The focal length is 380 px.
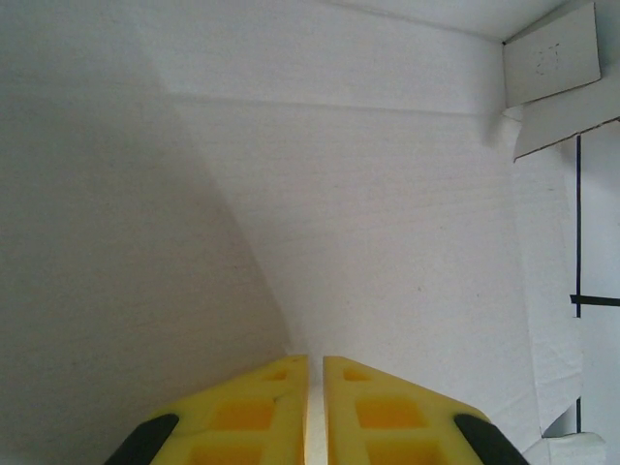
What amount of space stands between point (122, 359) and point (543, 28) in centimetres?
17.1

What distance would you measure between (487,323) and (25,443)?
0.444ft

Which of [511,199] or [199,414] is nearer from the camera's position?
[199,414]

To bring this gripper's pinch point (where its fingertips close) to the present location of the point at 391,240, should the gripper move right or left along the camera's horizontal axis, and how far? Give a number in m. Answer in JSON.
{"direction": "right", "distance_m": 0.024}

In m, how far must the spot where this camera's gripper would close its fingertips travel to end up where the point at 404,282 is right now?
0.042

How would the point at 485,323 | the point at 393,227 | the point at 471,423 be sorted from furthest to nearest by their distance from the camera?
the point at 485,323
the point at 393,227
the point at 471,423

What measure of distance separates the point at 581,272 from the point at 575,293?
11 millimetres

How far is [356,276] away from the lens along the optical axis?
0.354 ft

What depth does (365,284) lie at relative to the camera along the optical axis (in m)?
0.109

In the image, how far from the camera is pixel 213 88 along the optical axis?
0.089 m

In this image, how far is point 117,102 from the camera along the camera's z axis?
0.078 metres

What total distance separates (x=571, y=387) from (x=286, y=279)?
150 mm

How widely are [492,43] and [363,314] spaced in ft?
0.397

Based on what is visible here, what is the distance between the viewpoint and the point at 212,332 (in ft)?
0.279

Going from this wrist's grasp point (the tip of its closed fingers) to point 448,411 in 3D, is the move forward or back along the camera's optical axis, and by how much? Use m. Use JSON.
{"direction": "back", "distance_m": 0.030}

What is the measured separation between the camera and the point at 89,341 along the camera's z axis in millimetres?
73

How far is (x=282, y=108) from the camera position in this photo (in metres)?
0.098

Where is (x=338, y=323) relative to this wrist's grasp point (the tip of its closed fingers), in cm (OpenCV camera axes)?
(0.7, -1.0, 1.0)

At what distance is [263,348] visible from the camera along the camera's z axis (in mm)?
92

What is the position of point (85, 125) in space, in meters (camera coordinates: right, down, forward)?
(-0.044, -0.021, 0.075)

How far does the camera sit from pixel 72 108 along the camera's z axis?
0.074 m

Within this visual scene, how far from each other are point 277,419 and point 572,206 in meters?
0.176

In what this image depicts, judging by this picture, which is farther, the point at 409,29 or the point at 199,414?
the point at 409,29

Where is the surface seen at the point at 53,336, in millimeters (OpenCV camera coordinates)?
(-47, 19, 70)

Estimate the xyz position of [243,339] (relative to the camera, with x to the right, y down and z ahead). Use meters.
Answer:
(-0.015, 0.024, 0.089)

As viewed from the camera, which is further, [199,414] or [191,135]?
[191,135]

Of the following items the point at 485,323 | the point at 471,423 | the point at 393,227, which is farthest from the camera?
the point at 485,323
